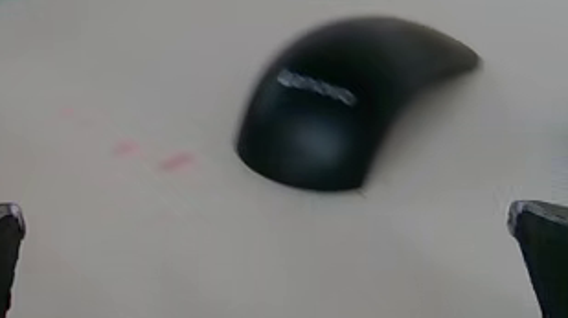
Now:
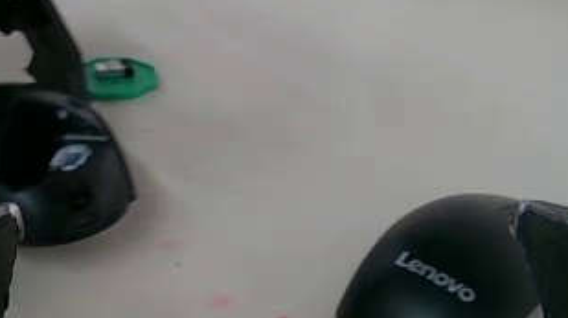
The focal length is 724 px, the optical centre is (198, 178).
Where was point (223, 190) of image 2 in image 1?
[116, 56]
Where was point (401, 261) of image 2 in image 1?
[288, 81]
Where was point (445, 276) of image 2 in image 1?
[328, 85]
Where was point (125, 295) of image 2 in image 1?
[32, 159]
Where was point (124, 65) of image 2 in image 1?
out of view
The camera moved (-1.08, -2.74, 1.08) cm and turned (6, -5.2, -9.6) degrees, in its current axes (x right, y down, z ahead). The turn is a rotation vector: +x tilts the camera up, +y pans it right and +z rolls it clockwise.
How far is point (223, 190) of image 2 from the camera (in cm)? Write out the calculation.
Match in image 1: (116, 56)
Lens distortion: small
Corrected for the turn = (116, 56) rotated by (-6, 5.2, 9.6) degrees = (197, 127)
Parallax in y = 127 - 190 = -63 px
Pixels from centre = 127 - 178 = -51 px
Depth = (focal length * move down - pixels from centre * move ahead) / parallax = (724 * (-2.74) - (-51) * 1.08) / (-63) = (-1983.76 - (-55.08)) / (-63) = -1928.68 / (-63) = 30.6 cm
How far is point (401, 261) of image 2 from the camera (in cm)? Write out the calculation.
Match in image 1: (288, 81)
Lens distortion: small
Corrected for the turn = (288, 81) rotated by (-6, 5.2, 9.6) degrees = (363, 178)
Parallax in y = 178 - 261 = -83 px
Pixels from centre = 178 - 178 = 0 px
Depth = (focal length * move down - pixels from centre * move ahead) / parallax = (724 * (-2.74) - 0 * 1.08) / (-83) = (-1983.76 - 0) / (-83) = -1983.76 / (-83) = 23.9 cm
